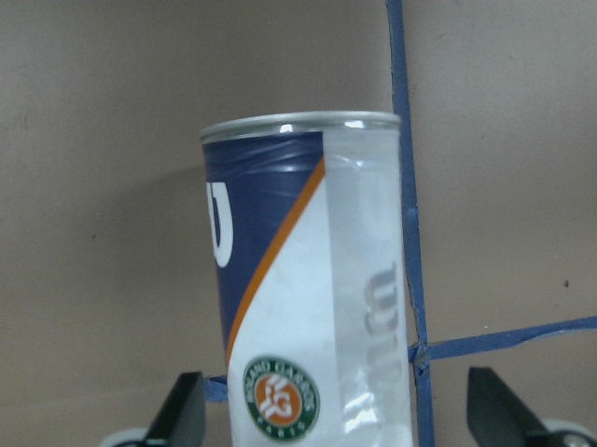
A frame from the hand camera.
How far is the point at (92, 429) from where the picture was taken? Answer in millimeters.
193
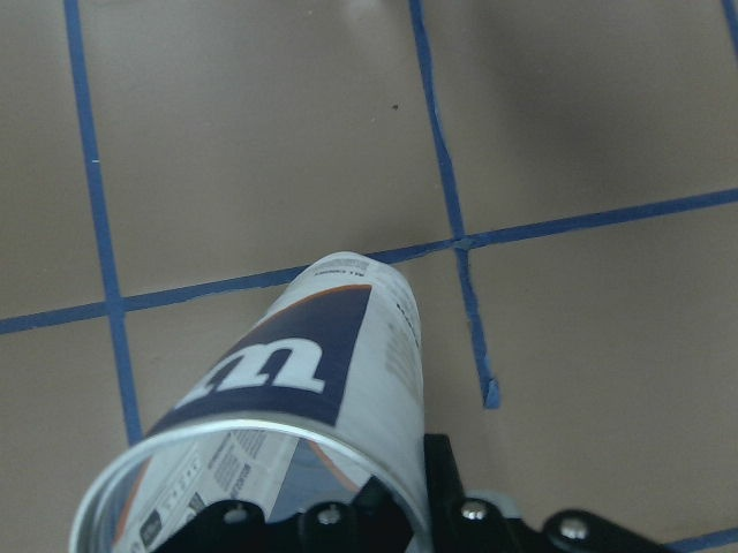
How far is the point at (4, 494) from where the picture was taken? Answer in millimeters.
356
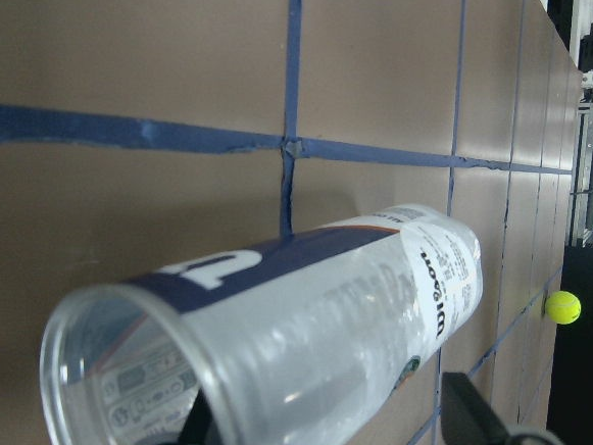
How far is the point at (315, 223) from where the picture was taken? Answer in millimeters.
244
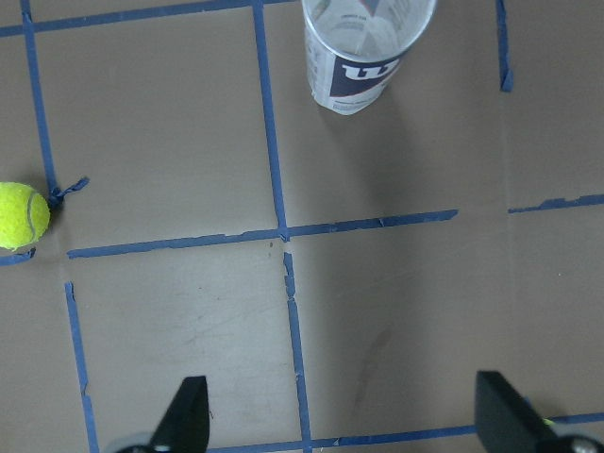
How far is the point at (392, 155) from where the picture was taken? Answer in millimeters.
454
